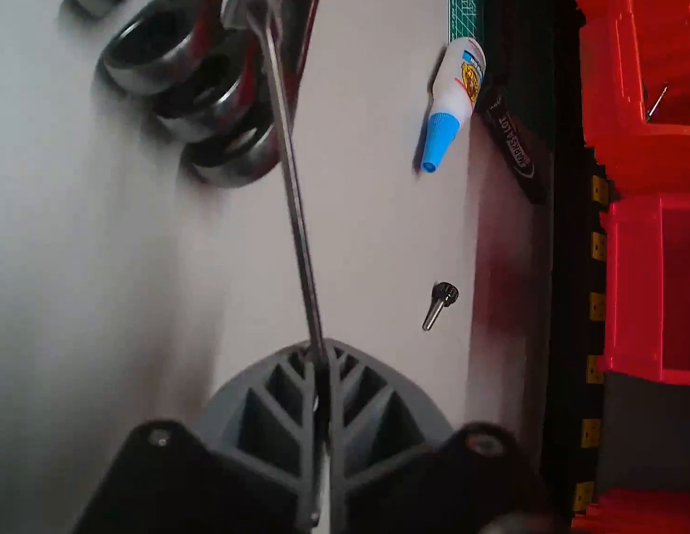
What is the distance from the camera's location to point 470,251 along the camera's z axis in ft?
1.087

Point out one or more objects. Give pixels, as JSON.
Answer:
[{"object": "wrench", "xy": [291, 164]}]

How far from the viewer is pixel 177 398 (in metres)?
0.150

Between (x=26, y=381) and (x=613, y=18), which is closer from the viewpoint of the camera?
(x=26, y=381)

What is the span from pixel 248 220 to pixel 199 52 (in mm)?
69

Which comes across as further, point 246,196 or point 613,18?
point 613,18

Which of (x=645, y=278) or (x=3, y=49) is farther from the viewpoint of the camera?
(x=645, y=278)

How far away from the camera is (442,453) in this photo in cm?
7.6

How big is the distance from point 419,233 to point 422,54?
11.6cm

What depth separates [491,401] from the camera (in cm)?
36.4

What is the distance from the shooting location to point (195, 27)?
0.116 m

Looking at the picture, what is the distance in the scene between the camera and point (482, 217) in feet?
1.151

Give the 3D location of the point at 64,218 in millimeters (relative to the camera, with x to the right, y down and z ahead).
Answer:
(-79, -13, 120)

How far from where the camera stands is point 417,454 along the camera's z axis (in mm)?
78

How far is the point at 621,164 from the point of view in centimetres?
27.9

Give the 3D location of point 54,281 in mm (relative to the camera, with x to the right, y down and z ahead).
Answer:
(-80, 5, 119)

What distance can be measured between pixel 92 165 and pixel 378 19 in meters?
0.184
